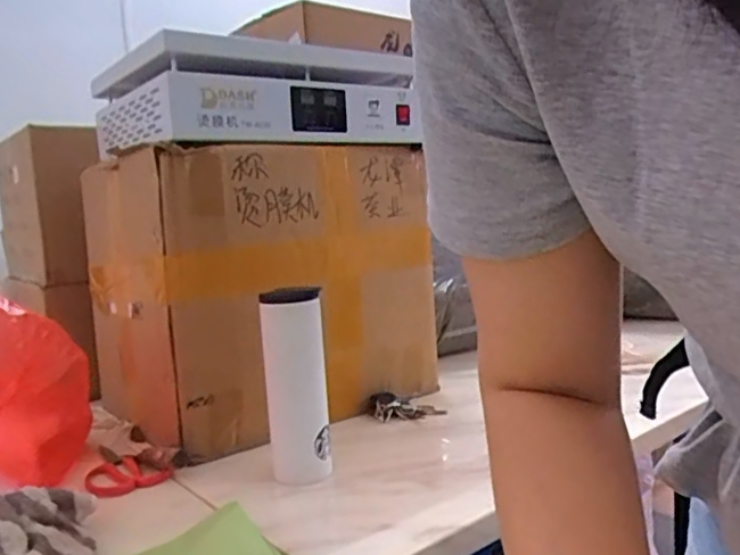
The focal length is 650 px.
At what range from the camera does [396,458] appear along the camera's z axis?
2.655 feet

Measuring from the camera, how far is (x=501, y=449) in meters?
0.341

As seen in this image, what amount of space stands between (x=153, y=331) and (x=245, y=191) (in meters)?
0.218

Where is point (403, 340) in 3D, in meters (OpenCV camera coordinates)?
(0.052, 0.097, 1.007)

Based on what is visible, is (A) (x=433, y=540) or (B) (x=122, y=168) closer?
(A) (x=433, y=540)

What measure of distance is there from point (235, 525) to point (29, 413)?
1.229 ft

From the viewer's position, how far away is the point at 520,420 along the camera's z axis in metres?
0.337

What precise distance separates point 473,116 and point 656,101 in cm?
7.6

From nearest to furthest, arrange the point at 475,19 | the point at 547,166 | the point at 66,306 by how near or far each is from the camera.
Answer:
the point at 475,19 → the point at 547,166 → the point at 66,306

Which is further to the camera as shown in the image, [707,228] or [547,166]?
[547,166]

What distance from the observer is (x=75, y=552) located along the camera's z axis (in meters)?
0.585

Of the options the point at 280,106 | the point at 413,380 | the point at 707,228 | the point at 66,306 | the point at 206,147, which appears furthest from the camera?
the point at 66,306

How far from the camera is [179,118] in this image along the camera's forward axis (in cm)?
76.6

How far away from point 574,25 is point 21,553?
0.581 meters

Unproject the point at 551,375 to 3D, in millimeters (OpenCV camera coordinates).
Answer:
(95, 52, 343)

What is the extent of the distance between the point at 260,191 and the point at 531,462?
0.592 metres

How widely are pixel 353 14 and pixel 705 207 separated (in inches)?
55.74

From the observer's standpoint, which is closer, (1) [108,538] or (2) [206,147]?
(1) [108,538]

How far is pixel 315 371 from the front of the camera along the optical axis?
2.457ft

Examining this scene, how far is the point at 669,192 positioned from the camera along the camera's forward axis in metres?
0.216

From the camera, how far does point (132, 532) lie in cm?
66.3

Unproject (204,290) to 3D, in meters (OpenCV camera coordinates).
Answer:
(-0.202, 0.016, 0.795)

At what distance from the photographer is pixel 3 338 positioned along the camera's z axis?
0.976 m
